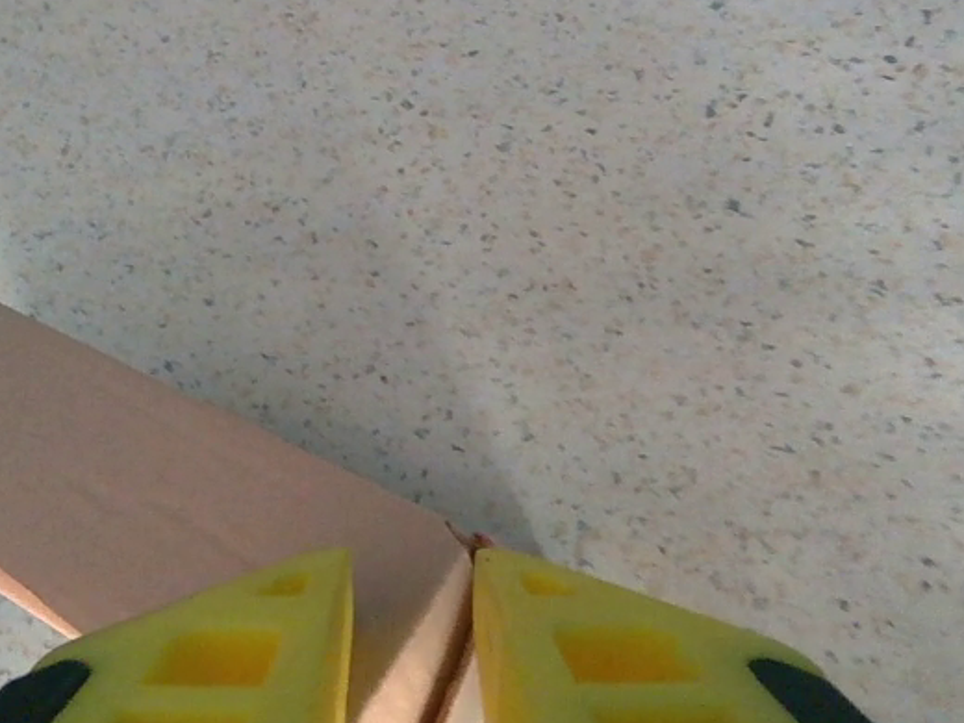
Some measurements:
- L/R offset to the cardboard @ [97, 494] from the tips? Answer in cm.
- 5.4 cm left.
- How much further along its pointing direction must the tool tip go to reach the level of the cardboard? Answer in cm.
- 2.9 cm.
